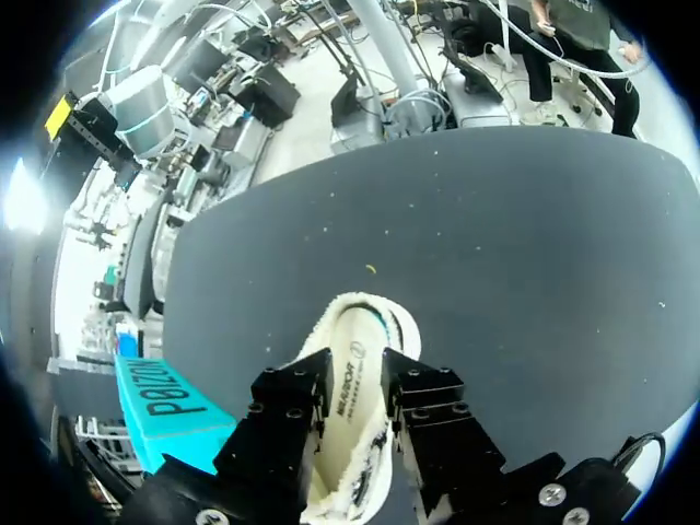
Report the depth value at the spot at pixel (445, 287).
17.9 cm.

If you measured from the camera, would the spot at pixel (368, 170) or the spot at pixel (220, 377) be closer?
The spot at pixel (368, 170).

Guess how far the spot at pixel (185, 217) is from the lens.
100.9 cm.

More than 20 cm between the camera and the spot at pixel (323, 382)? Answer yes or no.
No.

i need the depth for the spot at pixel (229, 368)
27.9 cm.

